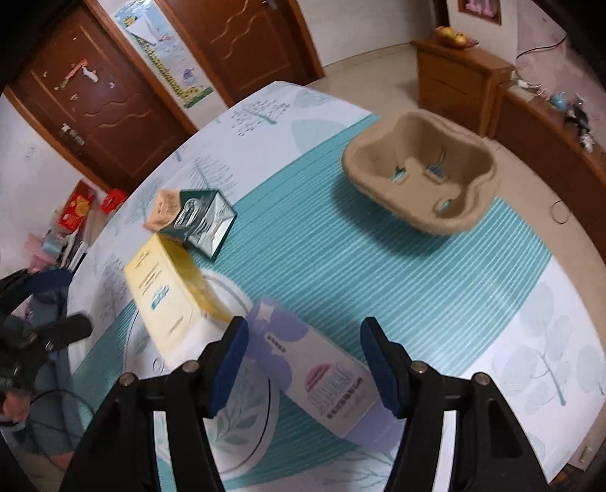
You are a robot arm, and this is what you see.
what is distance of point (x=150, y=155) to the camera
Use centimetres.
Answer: 151.4 centimetres
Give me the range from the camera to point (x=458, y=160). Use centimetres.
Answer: 13.0 centimetres
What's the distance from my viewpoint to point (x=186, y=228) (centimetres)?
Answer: 18.1 centimetres
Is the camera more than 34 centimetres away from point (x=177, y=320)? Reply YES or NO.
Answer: NO
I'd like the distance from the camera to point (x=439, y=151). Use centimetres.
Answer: 13.9 centimetres
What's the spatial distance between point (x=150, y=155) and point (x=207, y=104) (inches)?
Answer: 26.2 inches
